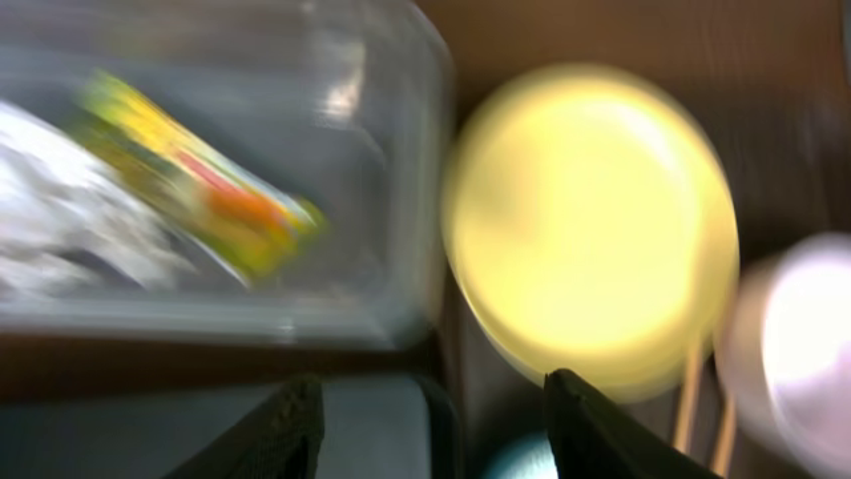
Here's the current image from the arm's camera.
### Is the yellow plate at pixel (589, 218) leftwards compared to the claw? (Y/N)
N

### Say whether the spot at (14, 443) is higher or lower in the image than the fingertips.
In the image, the spot at (14, 443) appears lower than the fingertips.

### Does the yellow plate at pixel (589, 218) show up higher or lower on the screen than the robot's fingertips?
The yellow plate at pixel (589, 218) is higher in the camera image.

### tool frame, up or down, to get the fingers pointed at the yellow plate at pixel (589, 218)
Move down.

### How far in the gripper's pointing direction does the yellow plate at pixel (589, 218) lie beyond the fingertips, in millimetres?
181 mm in the pointing direction.

